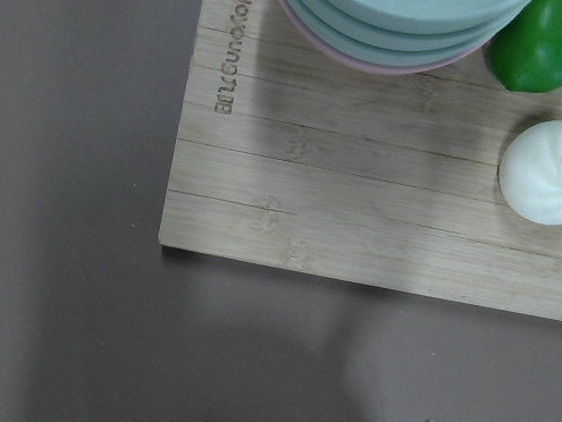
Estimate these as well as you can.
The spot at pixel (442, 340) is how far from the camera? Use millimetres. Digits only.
329
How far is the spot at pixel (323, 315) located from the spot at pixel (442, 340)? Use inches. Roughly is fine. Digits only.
3
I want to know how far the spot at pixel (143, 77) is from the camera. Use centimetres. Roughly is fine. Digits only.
33
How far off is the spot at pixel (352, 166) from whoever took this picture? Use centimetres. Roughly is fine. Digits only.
32
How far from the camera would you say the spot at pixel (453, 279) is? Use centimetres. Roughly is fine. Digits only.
32
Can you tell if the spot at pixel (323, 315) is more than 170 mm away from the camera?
yep
